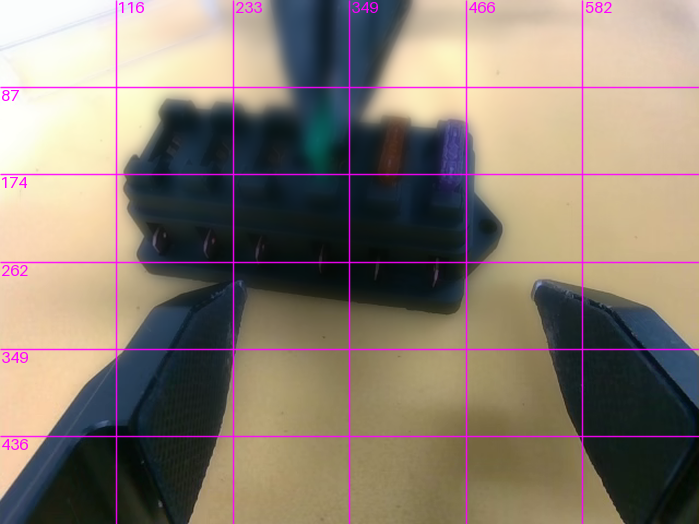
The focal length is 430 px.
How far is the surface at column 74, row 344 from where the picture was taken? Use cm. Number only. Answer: 12
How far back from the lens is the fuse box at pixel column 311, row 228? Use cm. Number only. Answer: 11
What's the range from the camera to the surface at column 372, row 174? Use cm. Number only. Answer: 10
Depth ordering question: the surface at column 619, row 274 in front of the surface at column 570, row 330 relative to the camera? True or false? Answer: false
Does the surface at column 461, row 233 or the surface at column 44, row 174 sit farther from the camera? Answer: surface at column 44, row 174
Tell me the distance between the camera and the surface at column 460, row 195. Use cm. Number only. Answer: 10
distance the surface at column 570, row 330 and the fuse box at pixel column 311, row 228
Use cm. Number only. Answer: 6
